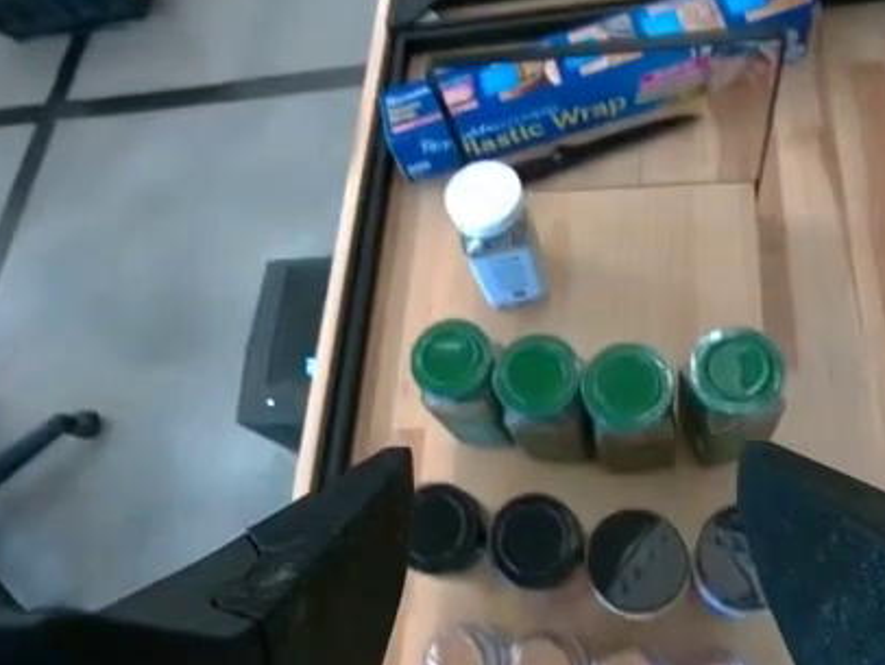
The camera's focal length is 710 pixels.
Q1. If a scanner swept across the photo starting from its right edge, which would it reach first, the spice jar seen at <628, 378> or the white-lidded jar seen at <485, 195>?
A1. the spice jar

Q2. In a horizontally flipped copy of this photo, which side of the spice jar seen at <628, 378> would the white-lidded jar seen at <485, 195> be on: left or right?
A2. right

